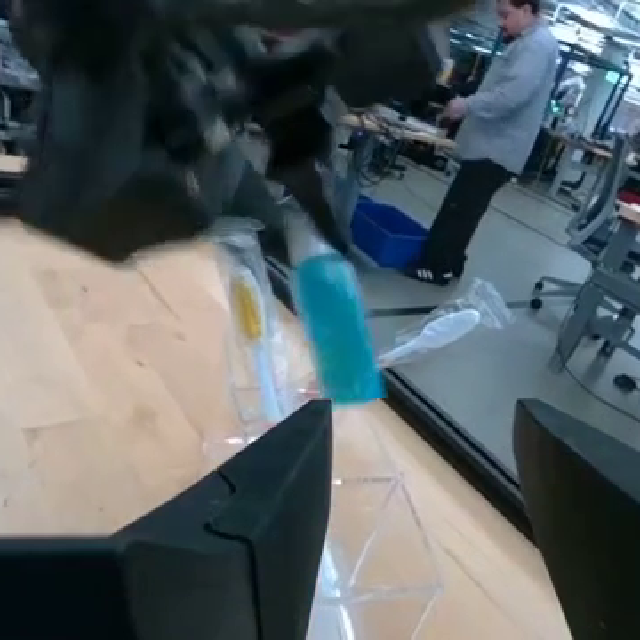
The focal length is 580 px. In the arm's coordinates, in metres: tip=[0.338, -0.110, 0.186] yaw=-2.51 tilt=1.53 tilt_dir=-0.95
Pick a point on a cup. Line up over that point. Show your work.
Cup: pixel (365, 516)
Where the gripper would land: below the image
Error right in the image ≈ 0.038 m
Error up in the image ≈ 0.184 m
Image right, in the arm's axes = (cos(yaw), sin(yaw)) = (cos(-2.51), sin(-2.51)) = (-0.807, -0.590)
Image up, in the arm's axes = (-sin(yaw), cos(yaw)) = (0.590, -0.807)
Move = error right * image right + error up * image up = 0.038 * (-0.807, -0.590) + 0.184 * (0.590, -0.807) = (0.078, -0.171) m
Target = tip + move = (0.338, -0.110) + (0.078, -0.171) = (0.416, -0.281) m
Distance to move = sqrt(0.078^2 + (-0.171)^2) = 0.188 m
Lined up before the move (within 0.02 m)? 0.188 >= 0.02, so no
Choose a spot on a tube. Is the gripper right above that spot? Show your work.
Tube: pixel (338, 329)
Where the gripper would land: below the image
Error right in the image ≈ -0.011 m
Error up in the image ≈ 0.144 m
Image right, in the arm's axes = (cos(yaw), sin(yaw)) = (cos(-2.51), sin(-2.51)) = (-0.807, -0.590)
Image up, in the arm's axes = (-sin(yaw), cos(yaw)) = (0.590, -0.807)
Move = error right * image right + error up * image up = -0.011 * (-0.807, -0.590) + 0.144 * (0.590, -0.807) = (0.094, -0.110) m
Target = tip + move = (0.338, -0.110) + (0.094, -0.110) = (0.432, -0.220) m
Distance to move = sqrt(0.094^2 + (-0.110)^2) = 0.145 m
Lined up (within 0.02 m)? 0.145 >= 0.02, so no
